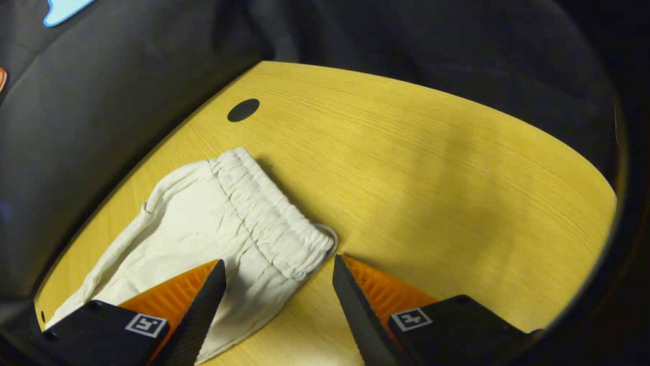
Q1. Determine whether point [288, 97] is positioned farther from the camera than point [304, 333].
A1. yep

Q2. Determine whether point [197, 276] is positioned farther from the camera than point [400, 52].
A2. nope

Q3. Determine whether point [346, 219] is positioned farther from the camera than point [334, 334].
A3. yep

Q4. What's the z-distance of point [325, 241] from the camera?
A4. 0.152 meters

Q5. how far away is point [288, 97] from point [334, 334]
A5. 0.315 meters

